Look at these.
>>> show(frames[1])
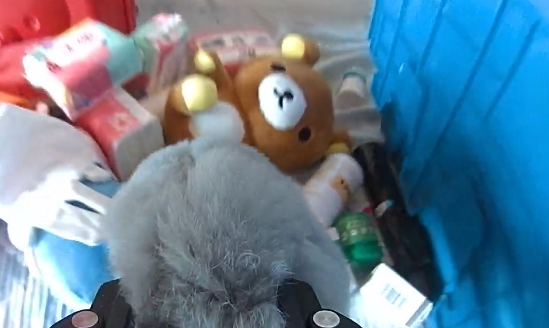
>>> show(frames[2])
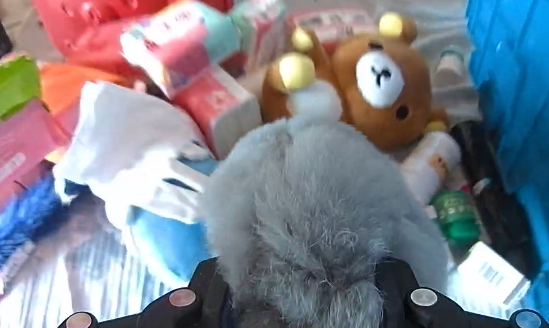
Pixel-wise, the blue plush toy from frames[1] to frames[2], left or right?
Right

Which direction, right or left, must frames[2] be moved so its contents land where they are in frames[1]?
Left

